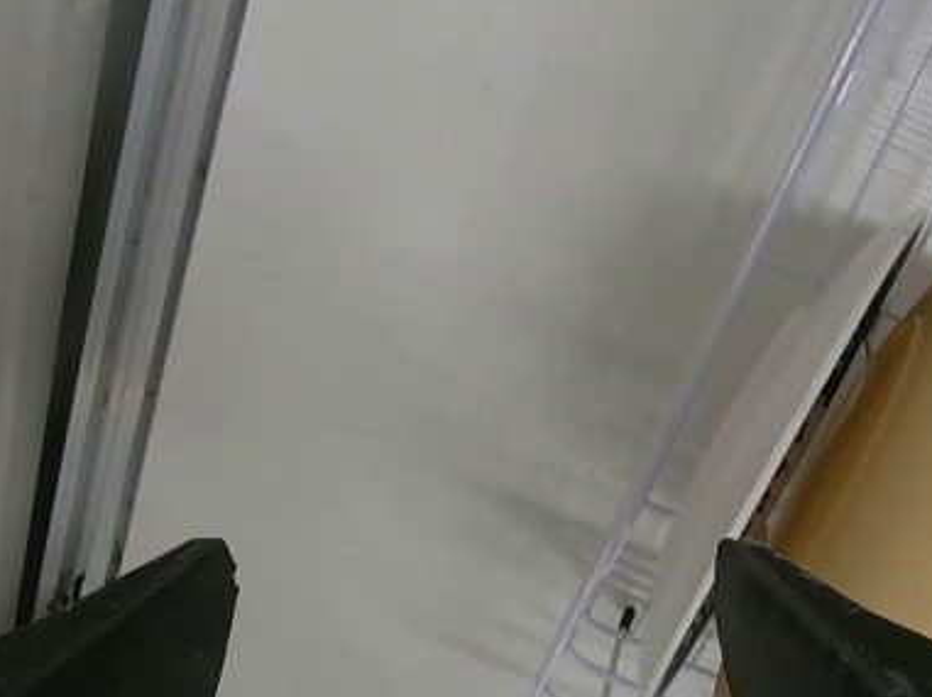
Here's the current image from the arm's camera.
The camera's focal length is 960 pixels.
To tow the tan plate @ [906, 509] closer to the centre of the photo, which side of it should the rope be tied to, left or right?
left
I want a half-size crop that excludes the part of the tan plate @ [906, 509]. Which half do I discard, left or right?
right
